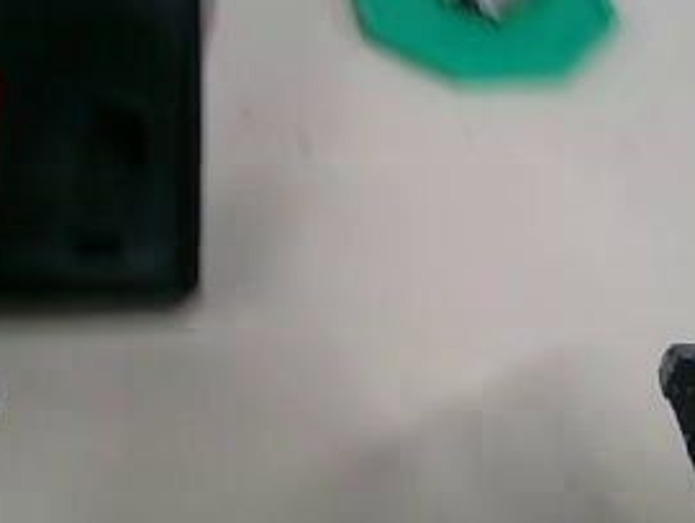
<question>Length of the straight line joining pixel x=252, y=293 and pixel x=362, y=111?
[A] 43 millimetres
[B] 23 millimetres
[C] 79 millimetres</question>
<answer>[A] 43 millimetres</answer>
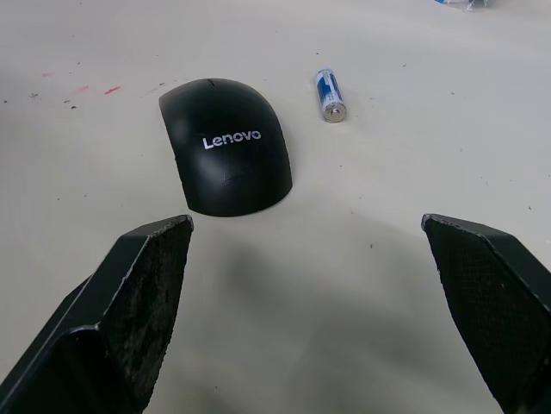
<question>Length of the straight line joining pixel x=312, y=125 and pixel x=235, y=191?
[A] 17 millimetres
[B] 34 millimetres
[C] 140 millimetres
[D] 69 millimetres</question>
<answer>[D] 69 millimetres</answer>
